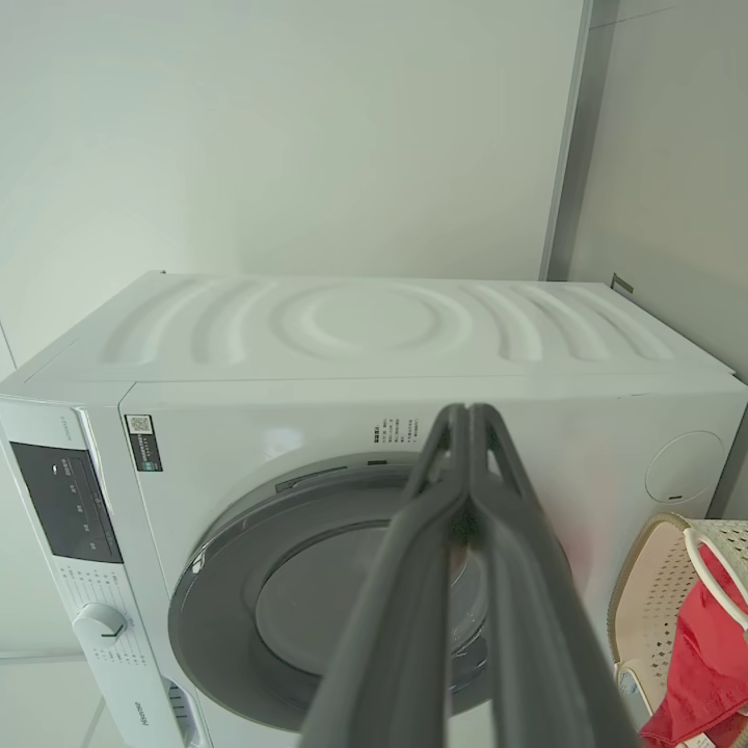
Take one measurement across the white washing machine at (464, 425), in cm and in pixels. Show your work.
True span: about 85.3 cm
Edges: (50, 567), (696, 347)
Span in pixels = sqrt((696 - 50)^2 + (567 - 347)^2) = 682 px
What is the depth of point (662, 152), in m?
0.85
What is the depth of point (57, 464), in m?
0.52
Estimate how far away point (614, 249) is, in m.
1.00
